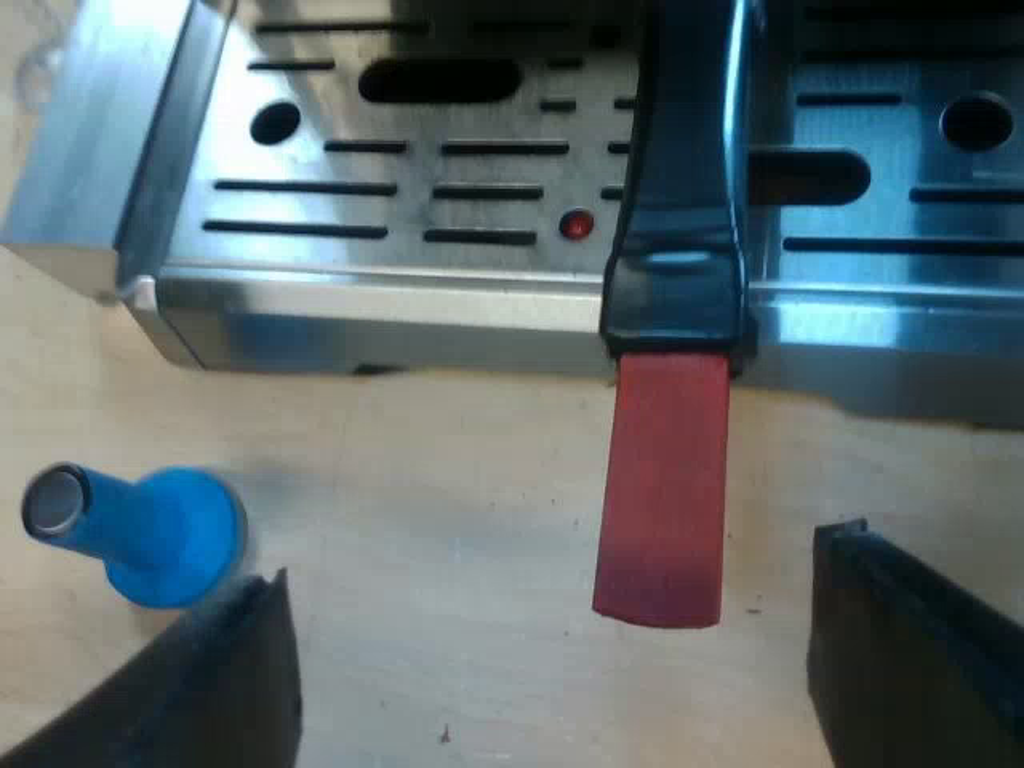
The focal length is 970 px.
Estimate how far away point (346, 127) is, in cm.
32.9
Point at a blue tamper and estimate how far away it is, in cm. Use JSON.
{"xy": [144, 528], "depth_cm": 31.6}
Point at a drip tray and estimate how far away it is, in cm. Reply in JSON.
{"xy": [400, 192], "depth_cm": 31.5}
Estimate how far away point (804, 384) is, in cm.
29.2
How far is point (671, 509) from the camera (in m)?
0.164
